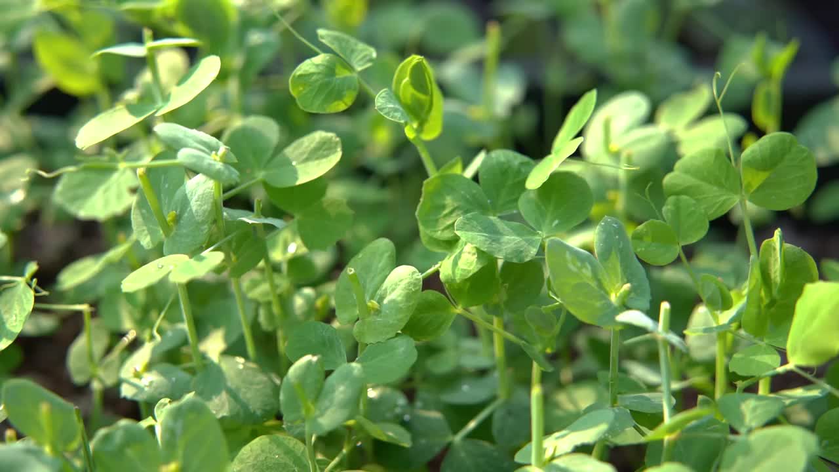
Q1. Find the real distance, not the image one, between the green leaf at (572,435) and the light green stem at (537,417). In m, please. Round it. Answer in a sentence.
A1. The estimated distance from the light green stem at (537,417) to the green leaf at (572,435) is 0.02m.

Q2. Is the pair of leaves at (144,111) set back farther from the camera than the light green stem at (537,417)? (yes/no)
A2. Yes

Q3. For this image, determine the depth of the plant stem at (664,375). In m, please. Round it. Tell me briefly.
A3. The plant stem at (664,375) is at a depth of 0.33m.

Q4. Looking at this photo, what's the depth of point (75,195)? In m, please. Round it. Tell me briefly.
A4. Point (75,195) is at a depth of 0.43m.

